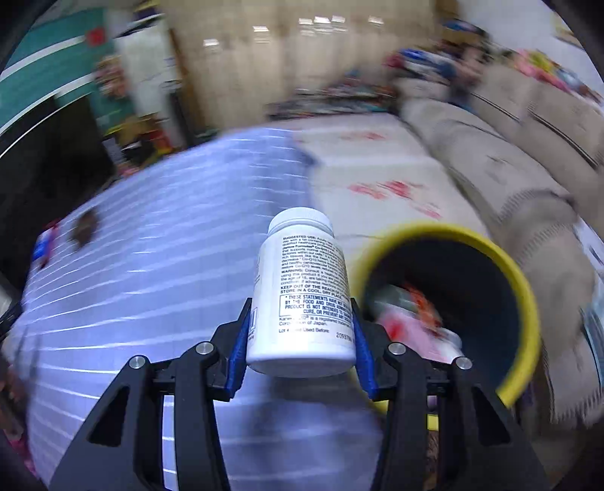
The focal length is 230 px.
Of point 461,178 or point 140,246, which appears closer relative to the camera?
point 140,246

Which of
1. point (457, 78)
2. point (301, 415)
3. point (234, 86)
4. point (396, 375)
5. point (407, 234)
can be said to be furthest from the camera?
point (234, 86)

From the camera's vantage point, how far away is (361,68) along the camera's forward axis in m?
1.905

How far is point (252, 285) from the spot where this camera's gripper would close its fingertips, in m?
0.061

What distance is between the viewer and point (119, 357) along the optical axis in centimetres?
14.0

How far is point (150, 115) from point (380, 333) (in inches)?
99.22

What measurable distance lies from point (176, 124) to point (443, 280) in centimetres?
248.7

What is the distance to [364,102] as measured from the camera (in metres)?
1.920

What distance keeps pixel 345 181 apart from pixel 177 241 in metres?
1.066

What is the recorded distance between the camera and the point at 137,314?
0.554 ft

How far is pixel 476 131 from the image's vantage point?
35.84 inches

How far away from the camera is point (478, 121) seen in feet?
3.407

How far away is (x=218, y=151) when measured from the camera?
333 millimetres

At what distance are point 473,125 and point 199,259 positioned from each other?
1.607m

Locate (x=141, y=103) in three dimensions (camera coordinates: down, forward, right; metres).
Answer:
(-1.457, 1.596, -1.605)

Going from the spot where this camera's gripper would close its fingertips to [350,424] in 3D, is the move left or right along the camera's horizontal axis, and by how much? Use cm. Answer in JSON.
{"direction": "right", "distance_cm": 2.9}

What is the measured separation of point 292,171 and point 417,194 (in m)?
0.929

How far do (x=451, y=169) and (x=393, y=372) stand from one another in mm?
1318

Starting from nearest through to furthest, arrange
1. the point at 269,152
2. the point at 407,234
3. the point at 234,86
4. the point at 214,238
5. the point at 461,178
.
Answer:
the point at 214,238, the point at 407,234, the point at 269,152, the point at 461,178, the point at 234,86

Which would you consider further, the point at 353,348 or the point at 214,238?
the point at 214,238

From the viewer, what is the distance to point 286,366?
0.276ft

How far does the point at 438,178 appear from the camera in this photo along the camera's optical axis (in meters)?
1.086

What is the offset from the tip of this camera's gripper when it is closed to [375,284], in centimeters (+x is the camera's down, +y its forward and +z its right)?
(0.8, 14.2, 9.0)

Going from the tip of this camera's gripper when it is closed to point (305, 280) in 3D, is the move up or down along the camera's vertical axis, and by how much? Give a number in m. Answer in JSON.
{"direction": "up", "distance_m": 0.023}

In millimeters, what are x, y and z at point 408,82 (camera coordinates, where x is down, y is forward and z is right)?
(-1376, 1417, 899)

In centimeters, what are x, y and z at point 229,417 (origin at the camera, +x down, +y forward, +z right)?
(10.6, 11.1, -4.4)

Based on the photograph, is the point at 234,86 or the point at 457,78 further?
the point at 234,86
